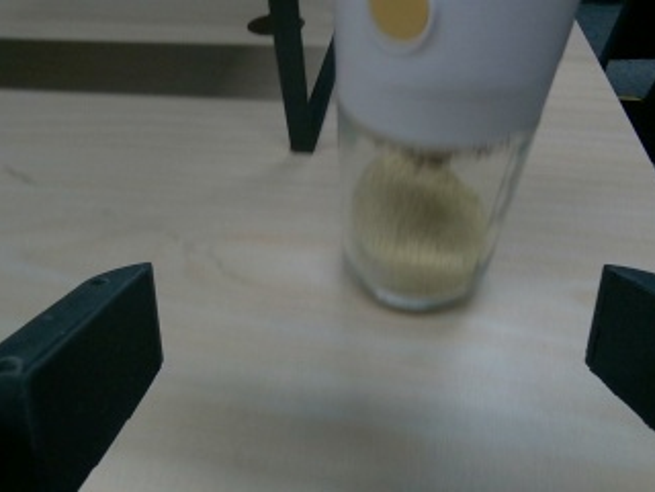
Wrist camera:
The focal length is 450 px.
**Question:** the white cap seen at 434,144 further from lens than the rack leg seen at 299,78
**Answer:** No

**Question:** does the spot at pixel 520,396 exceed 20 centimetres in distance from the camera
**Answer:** No

